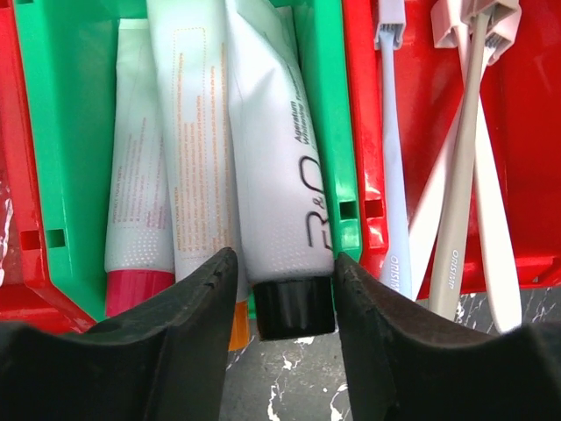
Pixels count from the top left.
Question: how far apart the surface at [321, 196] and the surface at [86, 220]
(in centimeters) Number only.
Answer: 10

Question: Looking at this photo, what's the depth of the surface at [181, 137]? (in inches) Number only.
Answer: 6

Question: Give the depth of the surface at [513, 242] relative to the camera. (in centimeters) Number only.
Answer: 21

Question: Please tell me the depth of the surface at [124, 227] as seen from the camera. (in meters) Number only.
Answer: 0.16

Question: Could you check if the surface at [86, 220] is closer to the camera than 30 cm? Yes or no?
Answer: Yes

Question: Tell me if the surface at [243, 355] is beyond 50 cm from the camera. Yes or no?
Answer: No

